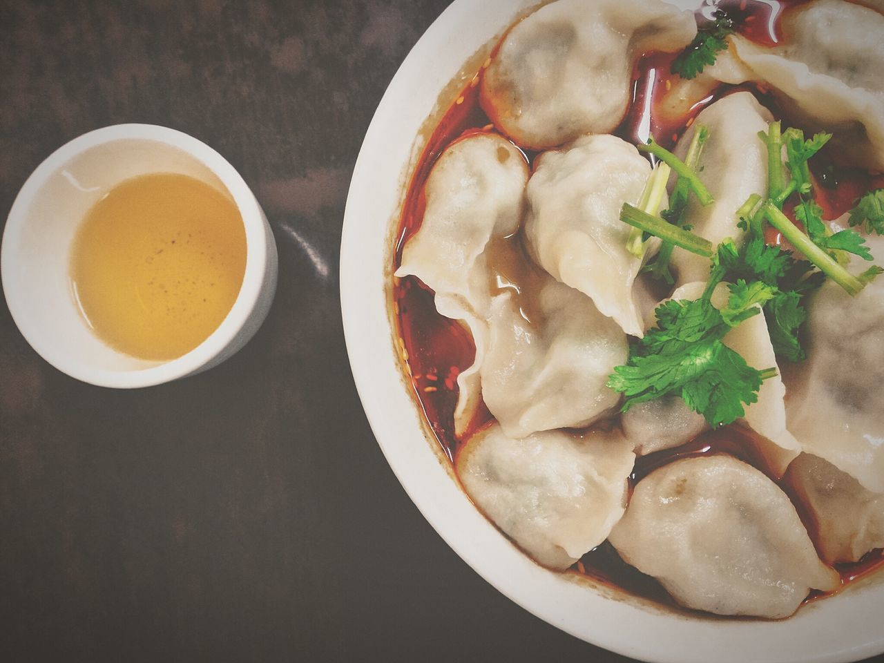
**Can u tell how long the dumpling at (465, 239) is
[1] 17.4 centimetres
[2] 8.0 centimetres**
2

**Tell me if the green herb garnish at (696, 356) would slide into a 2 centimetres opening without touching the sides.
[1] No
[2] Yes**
1

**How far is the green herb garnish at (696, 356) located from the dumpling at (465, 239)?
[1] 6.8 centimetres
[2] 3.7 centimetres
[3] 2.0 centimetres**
1

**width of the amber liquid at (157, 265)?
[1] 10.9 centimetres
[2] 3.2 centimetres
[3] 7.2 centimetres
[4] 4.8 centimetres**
4

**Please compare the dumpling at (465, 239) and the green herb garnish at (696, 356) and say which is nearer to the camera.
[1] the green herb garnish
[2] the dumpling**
1

